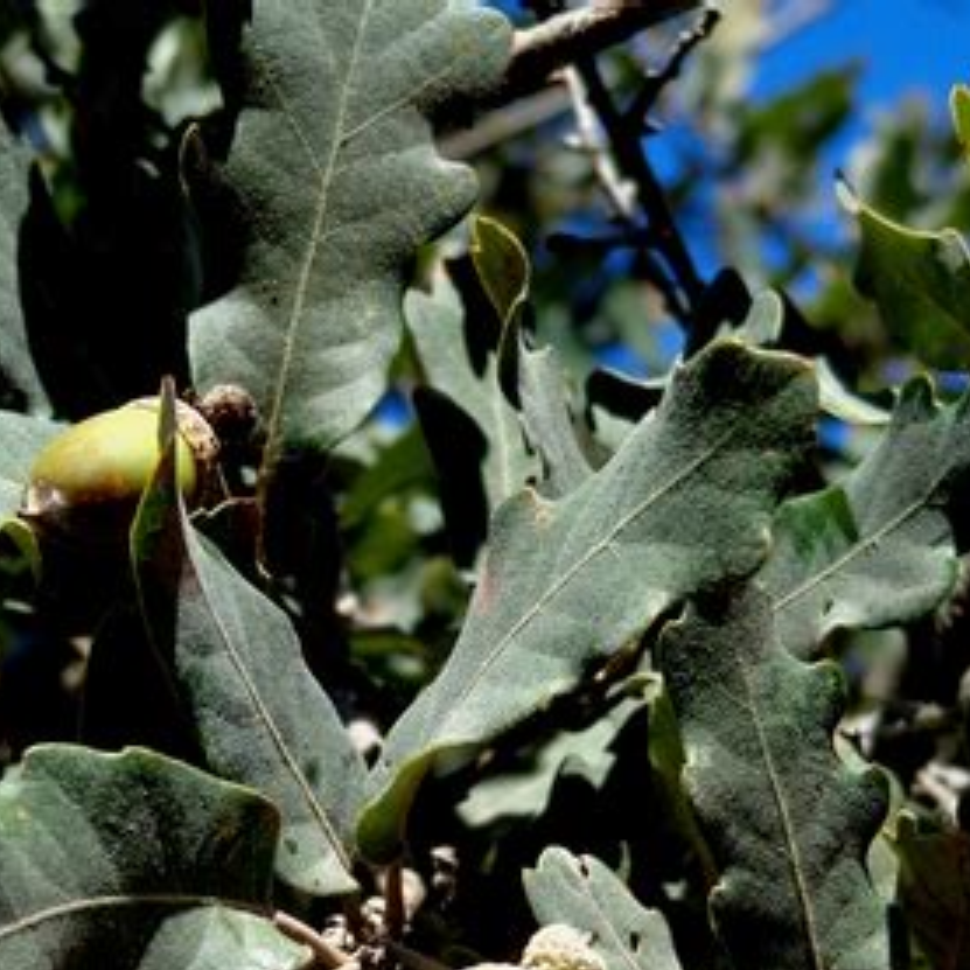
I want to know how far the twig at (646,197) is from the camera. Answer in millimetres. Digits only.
385

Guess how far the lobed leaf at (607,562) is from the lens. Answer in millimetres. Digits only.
276

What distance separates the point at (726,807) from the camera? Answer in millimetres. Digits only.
281

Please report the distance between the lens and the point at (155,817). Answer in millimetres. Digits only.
261

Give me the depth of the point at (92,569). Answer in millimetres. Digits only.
294

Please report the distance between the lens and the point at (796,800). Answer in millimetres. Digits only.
281

